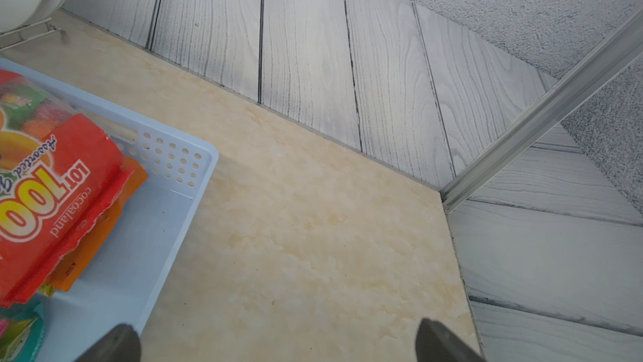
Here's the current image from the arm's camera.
Input: I need to center on the teal bag at <35, 319>. Shift left or right?
Output: Going by the photo, left.
Input: How far does the arm still need to advance before the fingertips are even with the teal bag at <35, 319>?
Output: About 8.0 cm, forward only.
